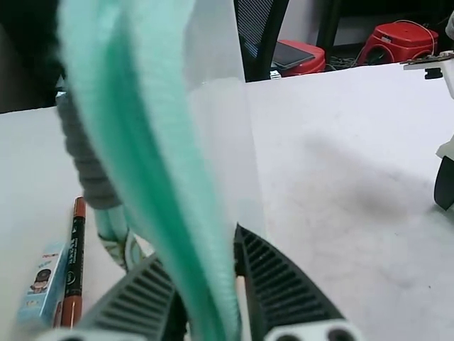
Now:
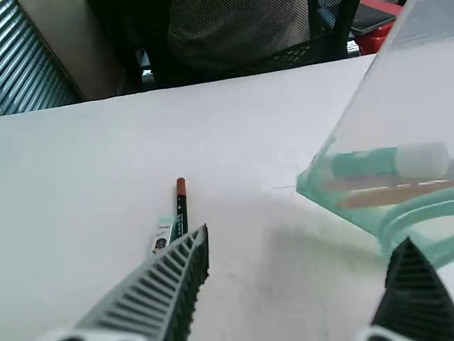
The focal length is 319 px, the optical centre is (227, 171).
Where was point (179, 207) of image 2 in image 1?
[74, 230]
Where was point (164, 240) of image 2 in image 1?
[49, 271]
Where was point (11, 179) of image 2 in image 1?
out of view
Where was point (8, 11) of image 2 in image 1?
out of view
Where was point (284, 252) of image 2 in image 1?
hidden
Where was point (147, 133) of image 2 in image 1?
[45, 148]
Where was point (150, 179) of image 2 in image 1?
[43, 200]
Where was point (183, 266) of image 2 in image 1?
on the gripper
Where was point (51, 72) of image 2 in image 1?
out of view
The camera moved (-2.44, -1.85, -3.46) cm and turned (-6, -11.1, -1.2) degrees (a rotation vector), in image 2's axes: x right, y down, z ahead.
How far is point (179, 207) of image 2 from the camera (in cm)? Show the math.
Same point in image 1: (74, 230)
Lens distortion: small
Without the rotation = (74, 230) rotated by (6, 11.1, 1.2) degrees = (145, 191)
Shift in x = 145 - 179 = -34 px
Pixels from centre = 145 - 227 = -82 px
Depth = (focal length * move right - pixels from centre * move ahead) / shift = (319 * (-2.44) - (-82) * (-3.46)) / (-34) = (-778.36 - 283.72) / (-34) = -1062.08 / (-34) = 31.2 cm
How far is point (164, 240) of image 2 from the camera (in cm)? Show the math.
Same point in image 1: (49, 271)
Lens distortion: small
Without the rotation = (49, 271) rotated by (6, 11.1, 1.2) degrees = (125, 226)
Shift in x = 125 - 164 = -39 px
Pixels from centre = 125 - 227 = -102 px
Depth = (focal length * move right - pixels from centre * move ahead) / shift = (319 * (-2.44) - (-102) * (-3.46)) / (-39) = (-778.36 - 352.92) / (-39) = -1131.28 / (-39) = 29.0 cm
